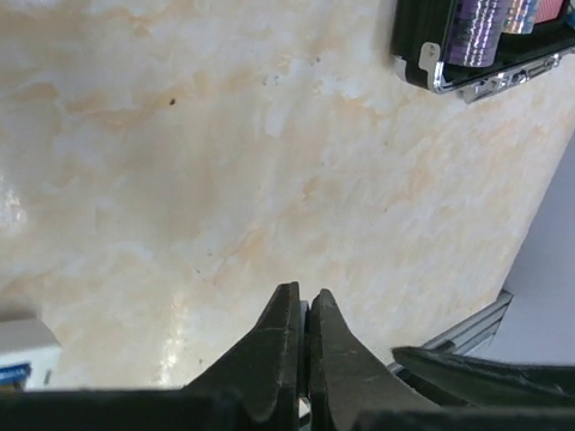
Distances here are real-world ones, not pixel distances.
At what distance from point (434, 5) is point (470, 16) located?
20mm

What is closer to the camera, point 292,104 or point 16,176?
point 16,176

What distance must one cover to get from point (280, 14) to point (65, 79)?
0.098m

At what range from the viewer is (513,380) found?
0.590 feet

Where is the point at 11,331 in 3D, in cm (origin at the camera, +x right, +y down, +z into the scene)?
(-9.9, 4.2, 18.6)

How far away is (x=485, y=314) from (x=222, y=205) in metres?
0.599

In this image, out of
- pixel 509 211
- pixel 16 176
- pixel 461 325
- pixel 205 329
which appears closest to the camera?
pixel 16 176

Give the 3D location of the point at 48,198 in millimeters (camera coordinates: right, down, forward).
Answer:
(-84, -6, 185)

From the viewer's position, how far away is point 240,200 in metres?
0.257

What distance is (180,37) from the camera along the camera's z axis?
0.196m

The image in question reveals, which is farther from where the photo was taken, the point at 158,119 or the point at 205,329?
the point at 205,329

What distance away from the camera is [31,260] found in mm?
190

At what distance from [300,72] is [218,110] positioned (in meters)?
0.050

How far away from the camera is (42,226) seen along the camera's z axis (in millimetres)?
187

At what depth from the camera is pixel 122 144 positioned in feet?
0.646

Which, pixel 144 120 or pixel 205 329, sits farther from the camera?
pixel 205 329

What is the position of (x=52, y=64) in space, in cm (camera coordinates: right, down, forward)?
(-7.4, -4.8, 16.7)

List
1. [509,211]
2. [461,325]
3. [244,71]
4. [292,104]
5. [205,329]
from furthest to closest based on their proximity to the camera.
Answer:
1. [461,325]
2. [509,211]
3. [205,329]
4. [292,104]
5. [244,71]

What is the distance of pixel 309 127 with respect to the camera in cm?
27.2

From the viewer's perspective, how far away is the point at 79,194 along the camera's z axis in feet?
0.633

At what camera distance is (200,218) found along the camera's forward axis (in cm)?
24.3

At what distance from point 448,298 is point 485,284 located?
11.9 cm

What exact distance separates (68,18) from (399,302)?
0.378m
